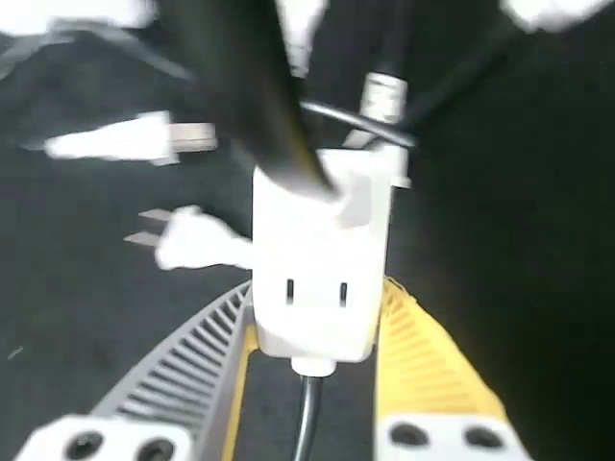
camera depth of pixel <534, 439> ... 18 cm
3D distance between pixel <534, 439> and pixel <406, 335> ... 13 cm
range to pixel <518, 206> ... 17 cm
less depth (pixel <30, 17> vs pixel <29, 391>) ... pixel <30, 17>
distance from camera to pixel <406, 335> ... 10 cm
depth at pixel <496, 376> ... 18 cm
